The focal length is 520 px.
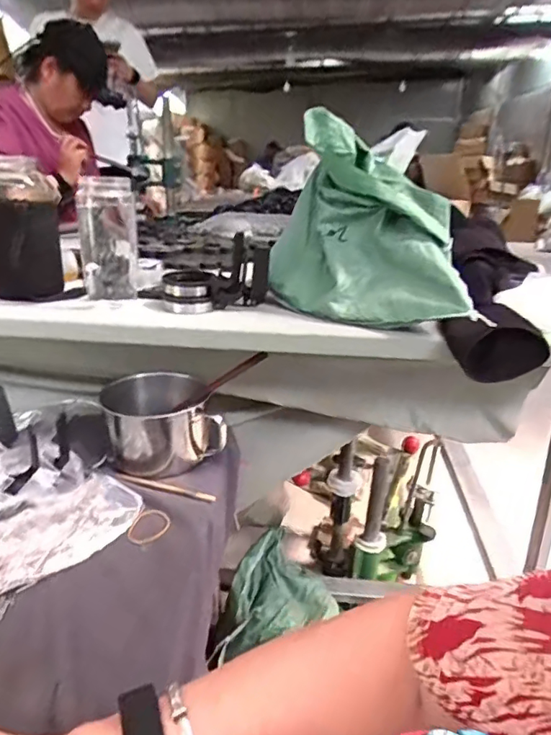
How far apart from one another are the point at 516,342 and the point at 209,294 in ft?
1.191

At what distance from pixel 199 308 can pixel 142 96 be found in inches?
70.49

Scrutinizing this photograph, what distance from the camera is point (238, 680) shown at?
0.307m

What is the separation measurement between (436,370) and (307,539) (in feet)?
2.421

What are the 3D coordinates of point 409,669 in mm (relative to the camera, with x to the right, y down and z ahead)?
(79, 178, 306)

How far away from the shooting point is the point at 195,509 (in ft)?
1.927

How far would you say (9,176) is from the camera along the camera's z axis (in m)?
0.641

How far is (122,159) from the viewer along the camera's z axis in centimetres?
146.0

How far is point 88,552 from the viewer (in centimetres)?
51.3

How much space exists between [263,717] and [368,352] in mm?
390

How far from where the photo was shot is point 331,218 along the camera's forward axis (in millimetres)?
625

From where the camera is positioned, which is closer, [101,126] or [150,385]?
[150,385]

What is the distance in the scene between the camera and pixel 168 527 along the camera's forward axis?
55.3 cm

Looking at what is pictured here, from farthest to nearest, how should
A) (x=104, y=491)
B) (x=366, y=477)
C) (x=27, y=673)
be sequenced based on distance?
(x=366, y=477) > (x=104, y=491) > (x=27, y=673)

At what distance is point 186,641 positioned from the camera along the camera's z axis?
0.455m

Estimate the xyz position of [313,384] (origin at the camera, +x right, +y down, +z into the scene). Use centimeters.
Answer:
(5.2, 2.3, 71.3)

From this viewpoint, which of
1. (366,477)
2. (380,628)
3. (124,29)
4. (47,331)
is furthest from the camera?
(124,29)

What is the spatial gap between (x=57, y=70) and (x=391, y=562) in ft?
4.709

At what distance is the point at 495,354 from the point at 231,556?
0.896 meters

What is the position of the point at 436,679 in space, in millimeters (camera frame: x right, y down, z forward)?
(90, 173, 289)

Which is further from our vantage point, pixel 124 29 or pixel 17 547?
pixel 124 29

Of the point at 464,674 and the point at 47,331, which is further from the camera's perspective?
the point at 47,331

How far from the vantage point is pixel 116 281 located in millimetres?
675
